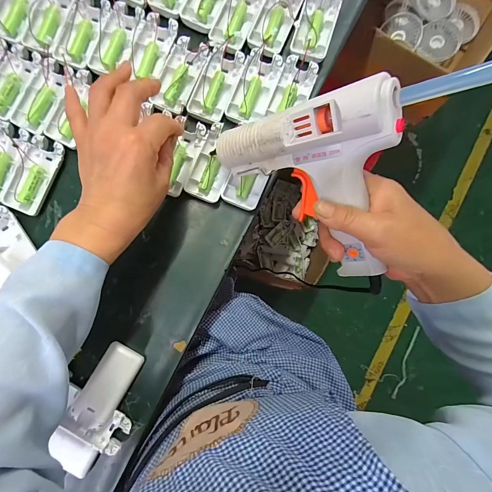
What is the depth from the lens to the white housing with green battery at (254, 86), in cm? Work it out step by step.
Edges: (259, 49), (229, 120)
True size across the view ~ 9.7 cm
Size in the image = sqrt((259 - 229)**2 + (120 - 49)**2) = 77 px
Focal length ~ 290 px
Depth = focal length * true size / size in the image = 290 * 9.7 / 77 = 36.5 cm
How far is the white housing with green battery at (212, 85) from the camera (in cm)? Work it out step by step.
Edges: (239, 50), (205, 122)
True size across the view ~ 10.0 cm
Size in the image = sqrt((239 - 205)**2 + (122 - 50)**2) = 80 px
Depth = focal length * true size / size in the image = 290 * 10.0 / 80 = 36.2 cm
